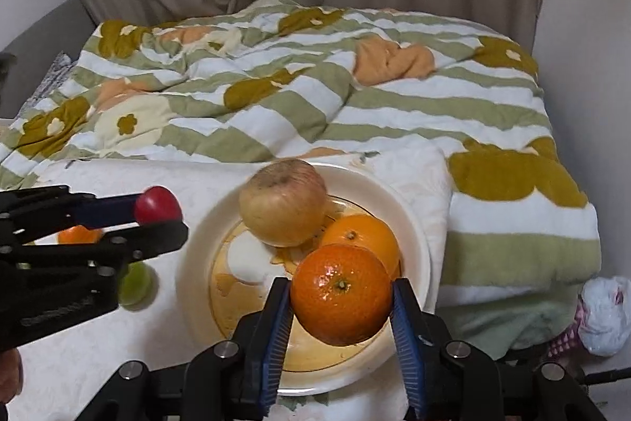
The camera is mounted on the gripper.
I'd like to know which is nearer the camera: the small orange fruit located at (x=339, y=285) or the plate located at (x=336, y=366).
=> The small orange fruit
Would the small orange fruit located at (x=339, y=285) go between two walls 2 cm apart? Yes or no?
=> No
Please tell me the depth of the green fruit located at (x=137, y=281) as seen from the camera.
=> 0.245 m
